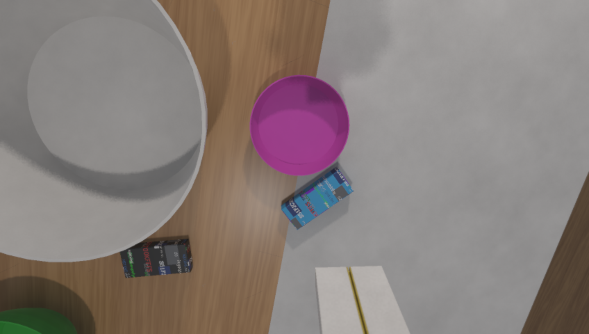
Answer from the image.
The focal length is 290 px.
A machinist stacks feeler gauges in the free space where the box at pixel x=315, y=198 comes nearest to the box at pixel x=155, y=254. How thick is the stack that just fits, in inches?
4.1 in

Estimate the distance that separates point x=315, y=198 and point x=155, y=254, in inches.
6.9 in

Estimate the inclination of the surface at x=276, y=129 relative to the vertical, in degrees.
90 deg

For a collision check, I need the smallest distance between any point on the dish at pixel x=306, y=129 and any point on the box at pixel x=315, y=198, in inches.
0.5 in

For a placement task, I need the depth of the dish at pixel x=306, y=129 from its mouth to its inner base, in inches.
0.7 in

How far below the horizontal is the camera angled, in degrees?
76 deg

